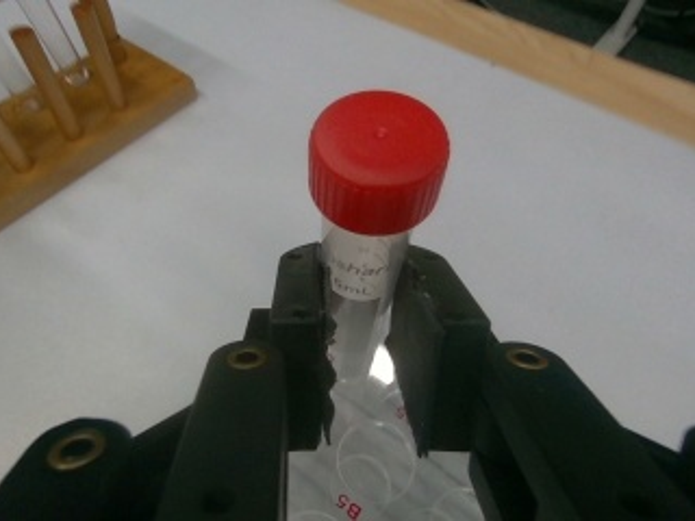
In camera coordinates, the spot at (166, 443) has a depth of 6.5 centimeters.
The distance from the camera to the spot at (570, 350) is 20.3 centimeters.
Checking the spot at (218, 77) against the spot at (194, 179), the one with less depth is the spot at (194, 179).
The spot at (239, 135) lies at roughly 26.5 centimeters from the camera.
